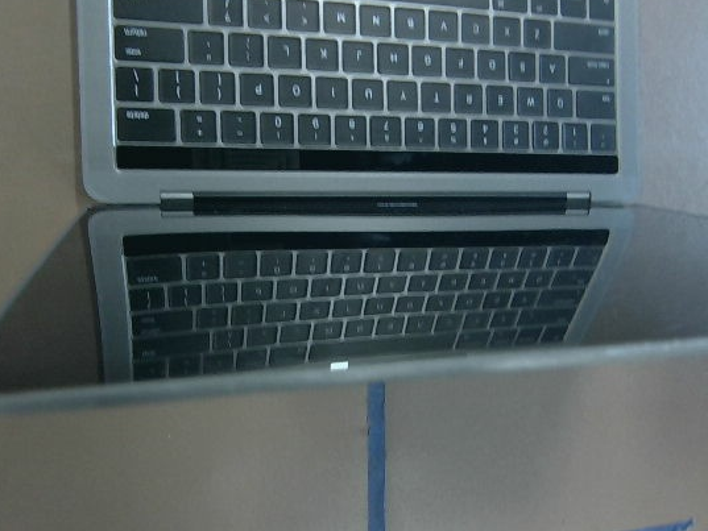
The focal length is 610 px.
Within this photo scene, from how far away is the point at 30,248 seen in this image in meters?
0.277

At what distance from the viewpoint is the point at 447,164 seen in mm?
330

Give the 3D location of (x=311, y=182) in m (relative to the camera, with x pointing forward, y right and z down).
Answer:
(0.308, -0.021, -0.042)

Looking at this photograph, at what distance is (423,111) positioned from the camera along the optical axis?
32.4 cm

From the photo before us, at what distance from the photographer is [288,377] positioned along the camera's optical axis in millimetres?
104

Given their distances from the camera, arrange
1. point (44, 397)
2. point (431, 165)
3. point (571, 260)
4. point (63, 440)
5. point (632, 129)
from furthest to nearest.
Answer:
1. point (632, 129)
2. point (431, 165)
3. point (63, 440)
4. point (571, 260)
5. point (44, 397)

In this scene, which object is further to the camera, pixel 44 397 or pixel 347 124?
pixel 347 124

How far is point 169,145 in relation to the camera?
0.287 meters

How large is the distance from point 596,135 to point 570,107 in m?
0.023

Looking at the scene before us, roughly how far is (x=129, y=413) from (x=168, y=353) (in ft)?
0.678

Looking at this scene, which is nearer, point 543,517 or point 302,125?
point 302,125

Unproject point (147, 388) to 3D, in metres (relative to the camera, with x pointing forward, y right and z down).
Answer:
(0.096, -0.033, 0.019)

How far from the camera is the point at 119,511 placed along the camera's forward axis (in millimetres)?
293

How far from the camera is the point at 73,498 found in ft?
0.940

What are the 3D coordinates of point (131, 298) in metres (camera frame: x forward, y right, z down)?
(0.138, -0.051, 0.008)

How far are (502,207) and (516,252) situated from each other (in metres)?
0.135

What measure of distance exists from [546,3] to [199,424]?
0.965 ft

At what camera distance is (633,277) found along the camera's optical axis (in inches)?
7.13

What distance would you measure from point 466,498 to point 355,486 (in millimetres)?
67

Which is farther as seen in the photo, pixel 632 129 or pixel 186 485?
pixel 632 129

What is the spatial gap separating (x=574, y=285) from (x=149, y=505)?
0.765 ft

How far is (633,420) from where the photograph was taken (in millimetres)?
382

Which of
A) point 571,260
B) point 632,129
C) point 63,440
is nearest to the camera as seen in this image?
point 571,260
